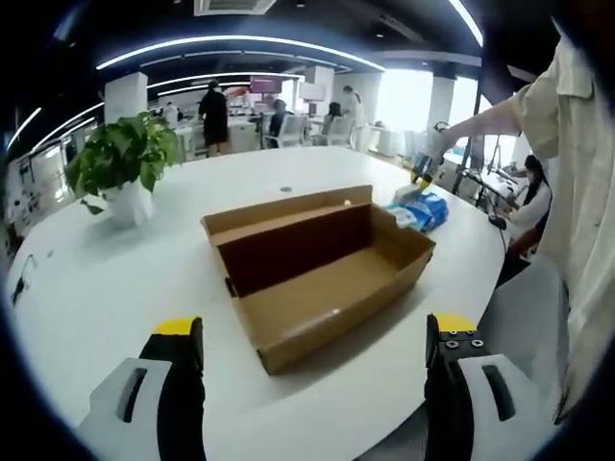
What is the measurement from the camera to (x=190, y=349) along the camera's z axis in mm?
67

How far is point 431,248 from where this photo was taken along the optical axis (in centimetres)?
27.1

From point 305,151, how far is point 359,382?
1.11 metres

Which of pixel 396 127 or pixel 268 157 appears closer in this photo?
pixel 268 157

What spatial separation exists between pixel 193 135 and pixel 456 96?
5.41 meters

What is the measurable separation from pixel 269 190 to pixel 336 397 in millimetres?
556

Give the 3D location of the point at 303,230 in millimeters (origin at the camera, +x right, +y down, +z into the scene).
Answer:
(-19, 4, 314)

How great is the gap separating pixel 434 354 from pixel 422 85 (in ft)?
18.76

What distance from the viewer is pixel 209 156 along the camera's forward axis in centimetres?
238.6

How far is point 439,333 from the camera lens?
7.8 cm

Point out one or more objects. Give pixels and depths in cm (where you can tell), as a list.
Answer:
- potted plant (123,173)
- brown shoe box (317,274): 33.3 cm
- round white table (115,279)
- blue packs (423,211): 48.2 cm

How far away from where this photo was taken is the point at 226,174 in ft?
2.35

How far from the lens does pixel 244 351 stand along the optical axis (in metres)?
0.21

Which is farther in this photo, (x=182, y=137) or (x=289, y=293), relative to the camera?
(x=182, y=137)

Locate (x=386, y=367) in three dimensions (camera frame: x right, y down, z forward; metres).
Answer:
(0.091, 0.176, 0.202)

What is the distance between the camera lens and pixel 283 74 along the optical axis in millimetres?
4993

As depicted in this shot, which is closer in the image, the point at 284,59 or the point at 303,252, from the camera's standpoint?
the point at 303,252

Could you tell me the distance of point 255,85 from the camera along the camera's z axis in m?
2.52
